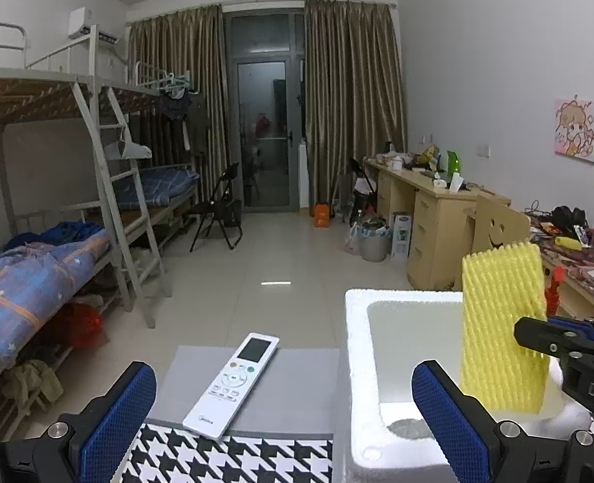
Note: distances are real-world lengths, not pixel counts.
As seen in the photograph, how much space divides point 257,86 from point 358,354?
151.15 inches

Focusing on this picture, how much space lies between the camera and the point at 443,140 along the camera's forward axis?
2.543 metres

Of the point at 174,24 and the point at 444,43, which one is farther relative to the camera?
the point at 174,24

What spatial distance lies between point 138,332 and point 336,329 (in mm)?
1160

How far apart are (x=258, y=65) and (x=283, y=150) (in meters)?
1.141

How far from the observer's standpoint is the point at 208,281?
2.226 m

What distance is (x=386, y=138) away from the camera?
11.389 feet

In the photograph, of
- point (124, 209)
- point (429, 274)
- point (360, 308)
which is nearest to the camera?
point (360, 308)

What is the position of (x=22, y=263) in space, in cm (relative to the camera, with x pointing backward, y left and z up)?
(-84.0, 104.4, -5.0)

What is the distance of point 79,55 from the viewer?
2.139 m

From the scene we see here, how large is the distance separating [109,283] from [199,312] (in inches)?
31.07

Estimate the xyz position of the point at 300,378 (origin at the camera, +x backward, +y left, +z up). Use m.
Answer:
(-0.380, -0.006, -0.179)

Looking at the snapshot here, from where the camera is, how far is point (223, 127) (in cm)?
339.8

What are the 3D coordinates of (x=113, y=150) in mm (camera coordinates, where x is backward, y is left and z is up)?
(-1590, 1092, 578)

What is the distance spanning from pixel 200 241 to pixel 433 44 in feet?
10.064

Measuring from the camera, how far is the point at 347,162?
3348 mm

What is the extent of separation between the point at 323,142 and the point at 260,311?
7.626ft

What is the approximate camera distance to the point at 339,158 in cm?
352.8

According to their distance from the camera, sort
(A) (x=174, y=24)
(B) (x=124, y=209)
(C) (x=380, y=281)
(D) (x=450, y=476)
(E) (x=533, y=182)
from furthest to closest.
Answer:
1. (A) (x=174, y=24)
2. (B) (x=124, y=209)
3. (C) (x=380, y=281)
4. (E) (x=533, y=182)
5. (D) (x=450, y=476)

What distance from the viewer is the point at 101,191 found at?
1519mm

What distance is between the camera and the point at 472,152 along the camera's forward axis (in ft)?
6.772

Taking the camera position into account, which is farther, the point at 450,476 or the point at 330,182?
the point at 330,182

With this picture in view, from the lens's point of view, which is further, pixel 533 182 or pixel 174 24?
pixel 174 24
